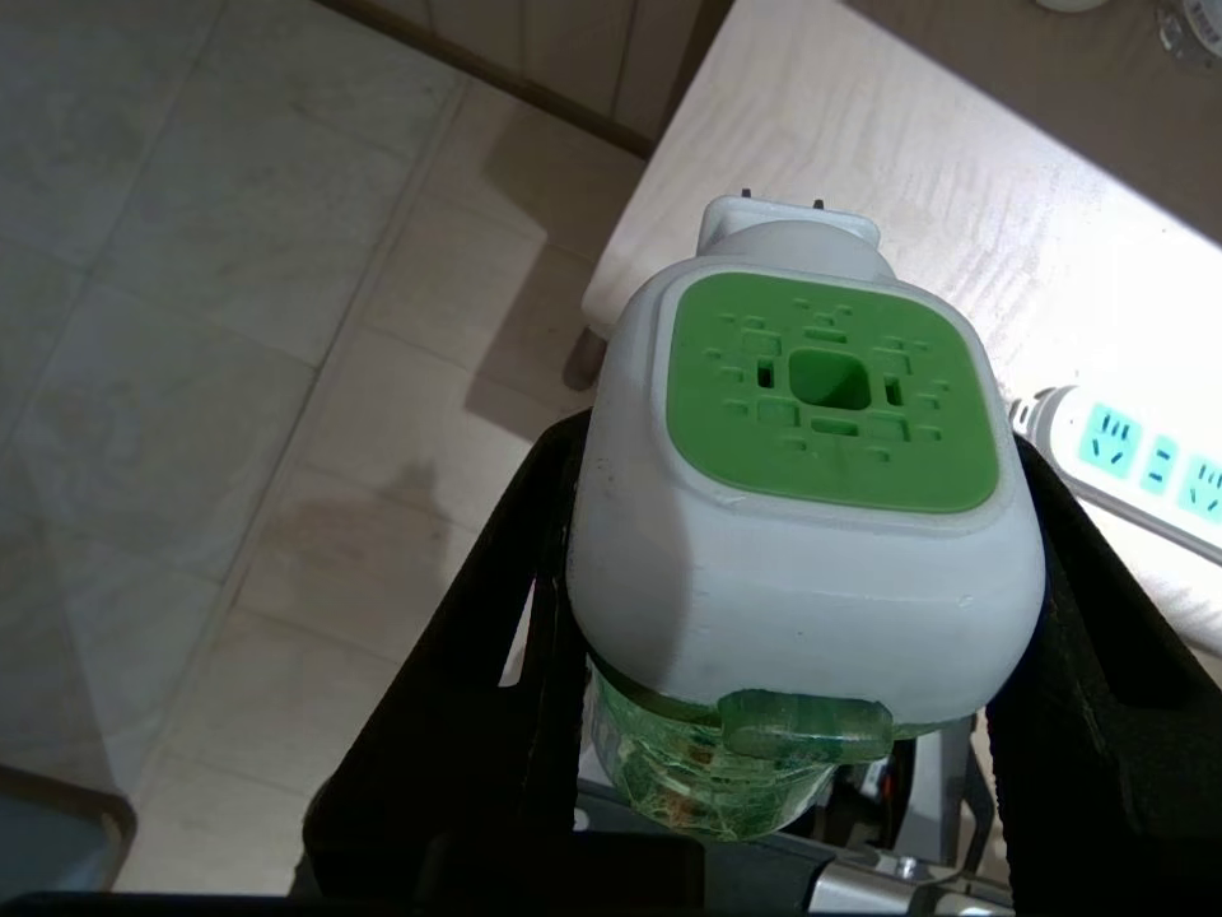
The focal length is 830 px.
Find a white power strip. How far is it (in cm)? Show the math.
Pixel: (1153, 475)
Opposite edges: (1159, 533), (1203, 443)
Size in pixels = √((1203 - 1159)² + (533 - 443)²) = 100 px
Real size ≈ 5.3 cm
Distance = focal length × real size / size in pixels = 830 × 5.3 / 100 = 44.0 cm
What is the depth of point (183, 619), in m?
1.048
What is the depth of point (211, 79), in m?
1.048
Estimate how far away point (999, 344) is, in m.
0.448
